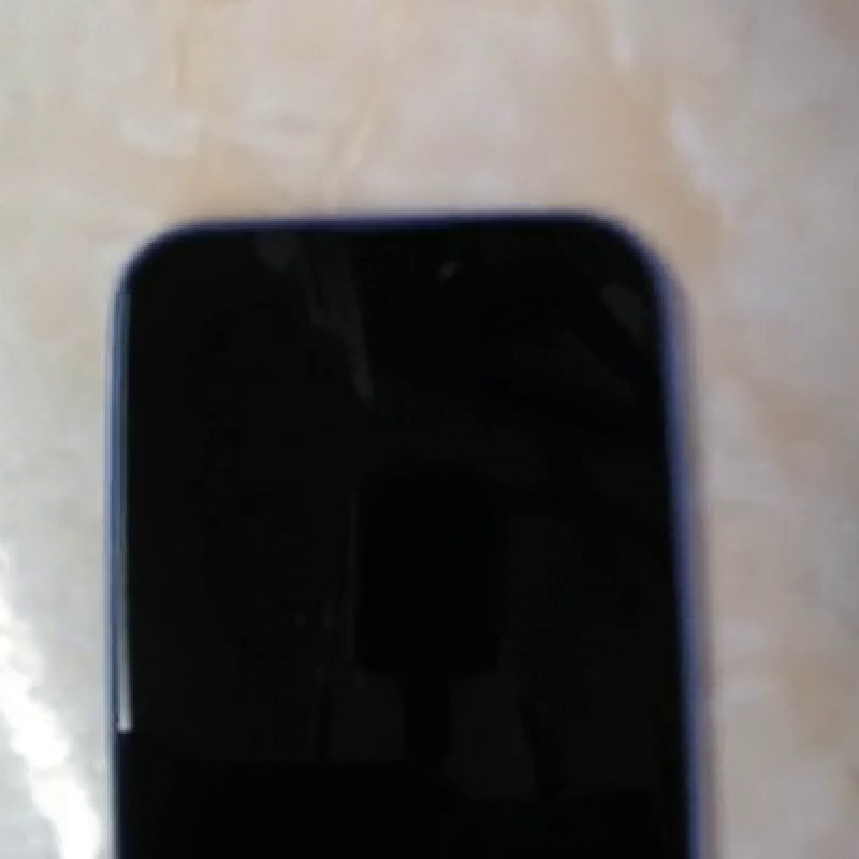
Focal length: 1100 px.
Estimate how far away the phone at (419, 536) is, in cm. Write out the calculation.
Real size ≈ 7.4 cm
Endpoints: (112, 536), (690, 536)
Size in the image = 690 − 112 = 578 px
Depth = focal length × real size ÷ size in the image = 1100 × 7.4 ÷ 578 = 14.1 cm
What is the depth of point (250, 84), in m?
0.153
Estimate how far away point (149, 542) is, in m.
0.135
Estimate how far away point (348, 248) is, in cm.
14.1
